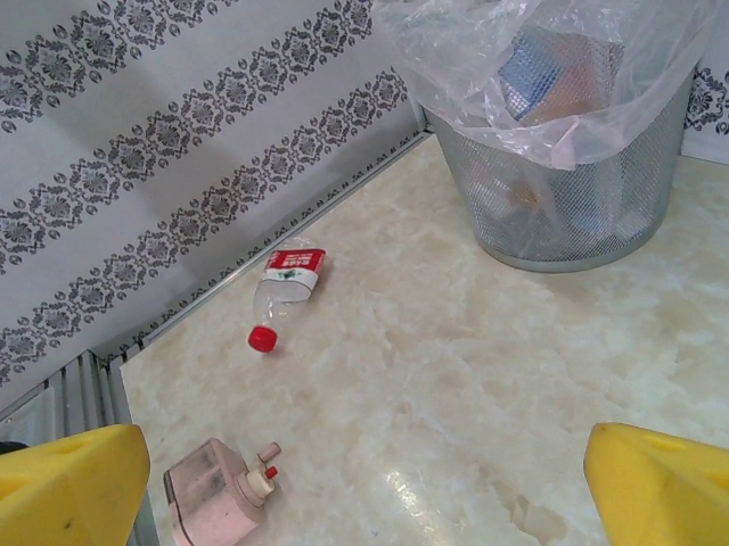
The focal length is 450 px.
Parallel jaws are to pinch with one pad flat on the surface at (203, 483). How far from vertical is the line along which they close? 2°
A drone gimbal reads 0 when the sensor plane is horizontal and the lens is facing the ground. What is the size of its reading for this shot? 50°
